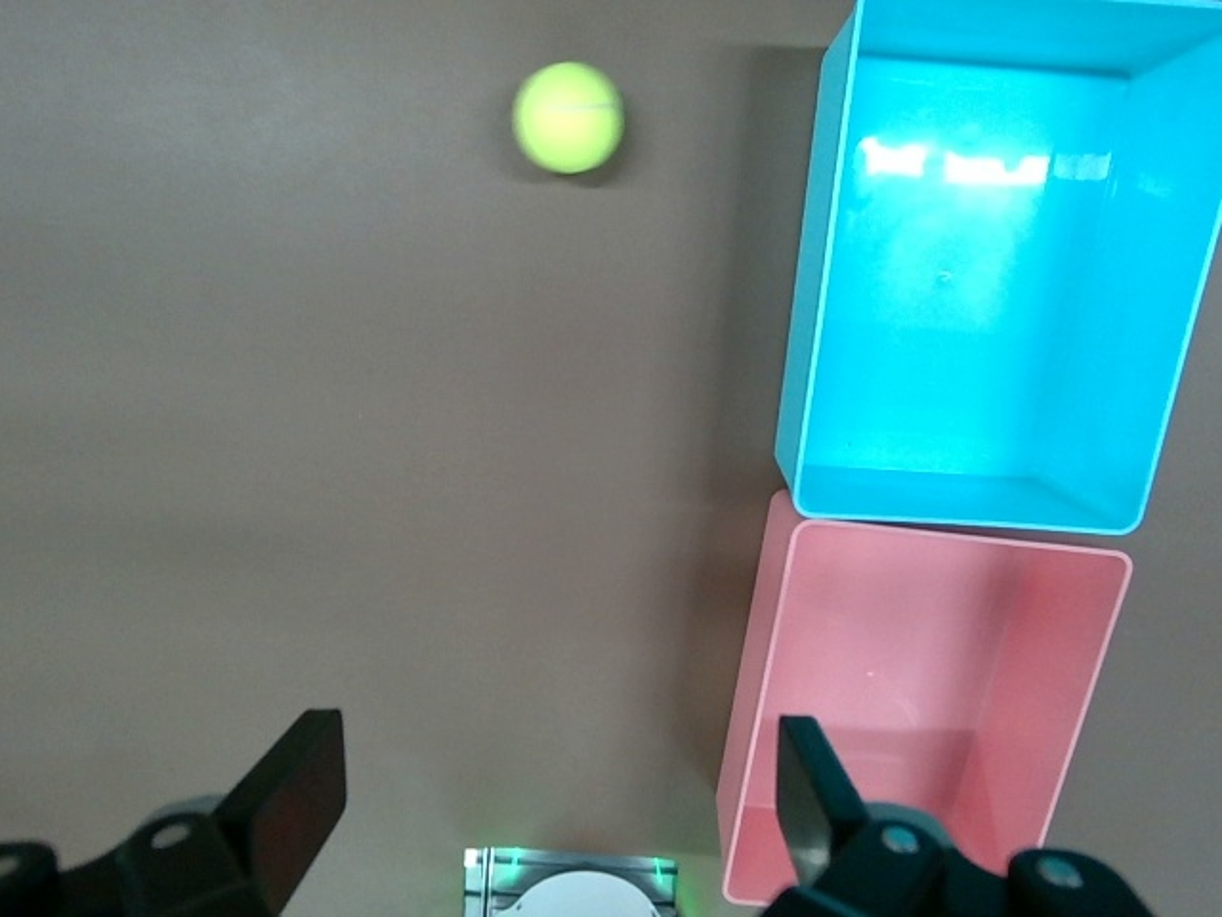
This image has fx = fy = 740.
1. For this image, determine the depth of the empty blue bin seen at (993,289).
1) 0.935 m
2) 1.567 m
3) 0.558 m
3
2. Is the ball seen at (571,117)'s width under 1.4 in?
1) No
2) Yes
1
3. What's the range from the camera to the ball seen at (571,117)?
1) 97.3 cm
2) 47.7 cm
2
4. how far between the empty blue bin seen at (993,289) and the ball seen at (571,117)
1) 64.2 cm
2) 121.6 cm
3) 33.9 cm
3
